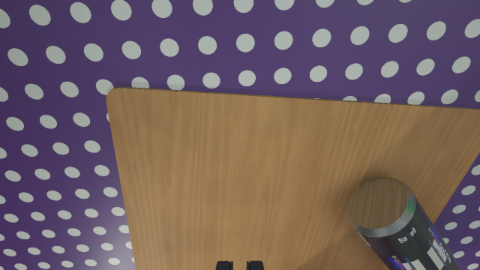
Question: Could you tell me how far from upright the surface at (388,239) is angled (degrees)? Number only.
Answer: 77

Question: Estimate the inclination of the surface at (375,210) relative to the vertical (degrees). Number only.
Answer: 0

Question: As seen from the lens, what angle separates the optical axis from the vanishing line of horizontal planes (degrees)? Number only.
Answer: 56

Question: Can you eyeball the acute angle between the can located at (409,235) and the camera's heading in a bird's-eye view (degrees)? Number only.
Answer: 35

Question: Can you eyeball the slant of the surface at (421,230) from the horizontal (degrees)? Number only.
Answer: 39

